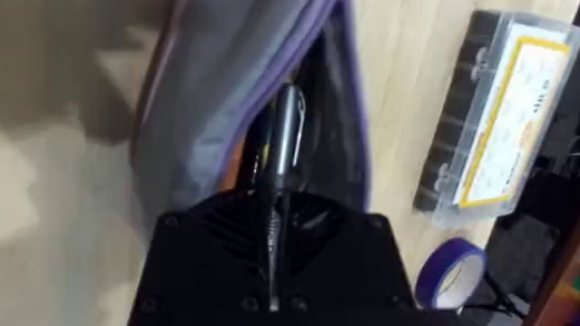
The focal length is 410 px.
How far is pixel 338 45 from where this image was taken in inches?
7.65

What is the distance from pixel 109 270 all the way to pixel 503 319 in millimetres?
3067

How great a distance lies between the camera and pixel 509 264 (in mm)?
2709

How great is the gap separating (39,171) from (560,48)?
43.5 centimetres

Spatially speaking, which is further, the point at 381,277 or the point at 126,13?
the point at 126,13

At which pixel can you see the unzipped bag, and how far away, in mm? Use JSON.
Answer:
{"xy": [233, 100], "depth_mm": 182}

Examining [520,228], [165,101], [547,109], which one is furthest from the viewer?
[520,228]

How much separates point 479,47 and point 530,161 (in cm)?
16.1

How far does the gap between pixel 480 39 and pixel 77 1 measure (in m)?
0.310

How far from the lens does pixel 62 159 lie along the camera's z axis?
0.218m

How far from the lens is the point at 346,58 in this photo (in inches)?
7.66

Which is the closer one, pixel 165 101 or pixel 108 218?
pixel 165 101

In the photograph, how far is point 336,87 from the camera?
0.204 metres

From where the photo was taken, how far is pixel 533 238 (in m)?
2.757

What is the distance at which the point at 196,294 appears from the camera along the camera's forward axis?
0.379 feet

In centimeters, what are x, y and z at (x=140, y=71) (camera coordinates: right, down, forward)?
(-8.4, -5.1, 22.4)

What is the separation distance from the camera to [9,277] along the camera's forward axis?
0.738ft

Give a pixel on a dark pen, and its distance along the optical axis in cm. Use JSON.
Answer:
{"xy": [283, 150], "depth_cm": 19.7}

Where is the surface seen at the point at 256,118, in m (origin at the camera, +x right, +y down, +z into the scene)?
(-0.016, -0.022, 0.198)
